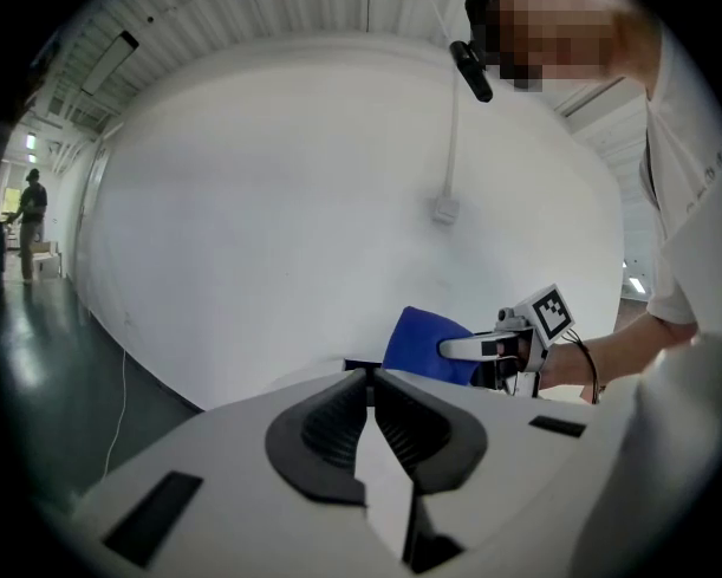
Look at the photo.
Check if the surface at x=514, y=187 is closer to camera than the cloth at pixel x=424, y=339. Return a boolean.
False
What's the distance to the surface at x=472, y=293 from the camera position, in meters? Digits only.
0.626
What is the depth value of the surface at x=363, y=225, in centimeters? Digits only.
60.0
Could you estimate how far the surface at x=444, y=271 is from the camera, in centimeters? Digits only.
61.7
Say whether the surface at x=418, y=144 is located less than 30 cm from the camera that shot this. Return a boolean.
False
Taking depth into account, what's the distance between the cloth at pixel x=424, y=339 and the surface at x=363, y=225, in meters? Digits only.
0.476
